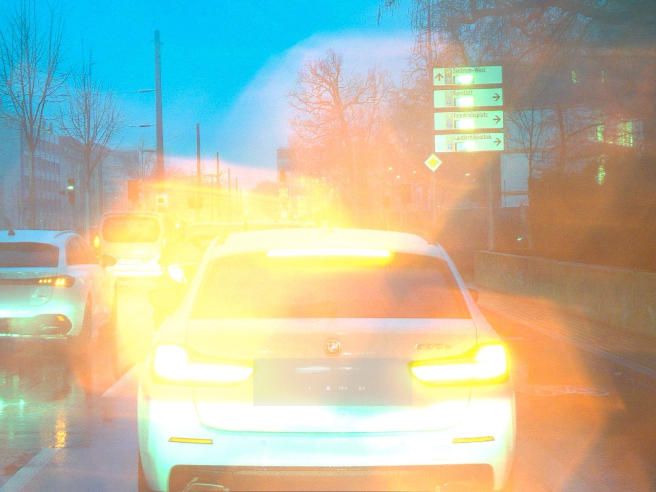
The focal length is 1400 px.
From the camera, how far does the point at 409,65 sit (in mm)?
35855

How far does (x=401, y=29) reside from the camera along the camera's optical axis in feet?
117

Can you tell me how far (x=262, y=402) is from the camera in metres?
6.12

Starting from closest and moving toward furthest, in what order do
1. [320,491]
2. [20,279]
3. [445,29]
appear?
[320,491] < [20,279] < [445,29]

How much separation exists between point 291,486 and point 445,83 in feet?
100

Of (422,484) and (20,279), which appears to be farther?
(20,279)

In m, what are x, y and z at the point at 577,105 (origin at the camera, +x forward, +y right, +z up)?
(35.52, 6.27, 3.53)

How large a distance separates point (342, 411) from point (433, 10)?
2618 cm

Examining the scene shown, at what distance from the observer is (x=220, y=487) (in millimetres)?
6096

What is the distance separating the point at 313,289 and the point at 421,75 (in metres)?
30.2

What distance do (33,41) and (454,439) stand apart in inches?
1163

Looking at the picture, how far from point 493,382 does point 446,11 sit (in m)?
30.2

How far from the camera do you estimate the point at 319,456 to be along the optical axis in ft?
20.0

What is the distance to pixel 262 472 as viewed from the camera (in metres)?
6.03

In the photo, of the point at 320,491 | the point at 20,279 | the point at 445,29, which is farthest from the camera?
the point at 445,29

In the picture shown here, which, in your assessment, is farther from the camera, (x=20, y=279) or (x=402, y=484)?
(x=20, y=279)

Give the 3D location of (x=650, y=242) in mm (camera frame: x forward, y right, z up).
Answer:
(23865, 5454, 61)

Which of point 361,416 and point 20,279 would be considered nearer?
point 361,416

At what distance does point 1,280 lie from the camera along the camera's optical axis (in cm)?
1559

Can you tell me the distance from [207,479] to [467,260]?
1.48 meters

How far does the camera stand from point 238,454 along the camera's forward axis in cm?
608

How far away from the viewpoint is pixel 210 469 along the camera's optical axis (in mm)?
6066

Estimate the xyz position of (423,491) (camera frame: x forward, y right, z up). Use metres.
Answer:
(6.10, 0.41, -1.06)
